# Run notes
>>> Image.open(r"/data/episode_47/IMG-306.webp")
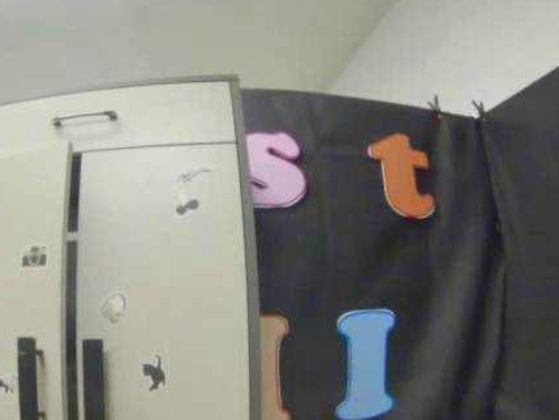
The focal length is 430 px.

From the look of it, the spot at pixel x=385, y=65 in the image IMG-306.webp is 2.2 meters from the camera.
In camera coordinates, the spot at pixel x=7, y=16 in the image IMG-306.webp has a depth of 1.7 meters.
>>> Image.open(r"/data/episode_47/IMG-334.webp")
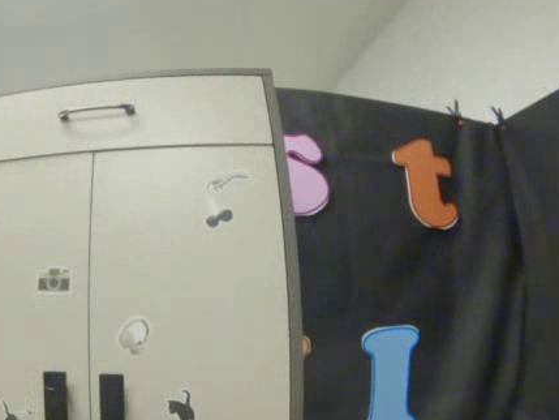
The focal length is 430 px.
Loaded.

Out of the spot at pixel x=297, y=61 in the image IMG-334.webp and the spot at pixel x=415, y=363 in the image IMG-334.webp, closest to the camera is the spot at pixel x=415, y=363 in the image IMG-334.webp.
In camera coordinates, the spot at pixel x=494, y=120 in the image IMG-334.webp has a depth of 1.4 meters.
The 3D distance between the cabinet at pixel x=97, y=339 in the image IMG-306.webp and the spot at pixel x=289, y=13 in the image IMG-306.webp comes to 2.3 meters.
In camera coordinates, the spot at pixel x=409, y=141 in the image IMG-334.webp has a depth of 1.2 meters.
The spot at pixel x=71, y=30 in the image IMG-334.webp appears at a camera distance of 1.9 meters.
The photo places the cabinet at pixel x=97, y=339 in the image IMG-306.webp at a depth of 0.5 meters.
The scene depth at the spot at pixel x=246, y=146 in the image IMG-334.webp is 0.6 meters.
